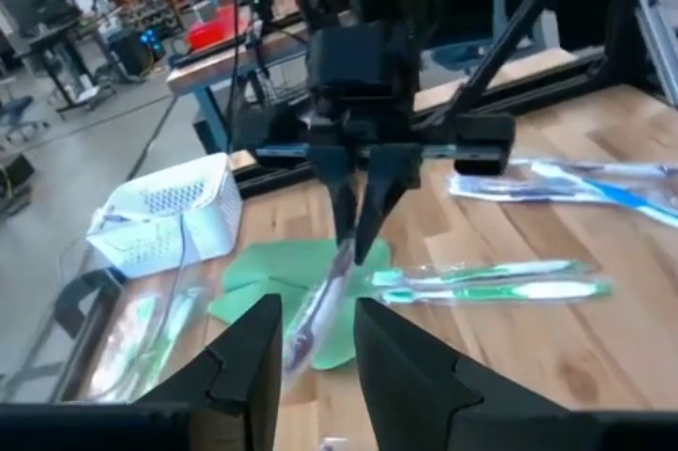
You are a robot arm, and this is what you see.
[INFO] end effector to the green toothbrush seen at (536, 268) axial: 27.2 cm
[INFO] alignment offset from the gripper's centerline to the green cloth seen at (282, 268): left: 0.9 cm, then down: 14.1 cm
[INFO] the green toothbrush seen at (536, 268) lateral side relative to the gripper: right
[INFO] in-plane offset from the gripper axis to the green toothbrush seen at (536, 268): right: 22.2 cm, then down: 9.9 cm
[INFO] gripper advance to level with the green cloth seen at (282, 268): 37.1 cm
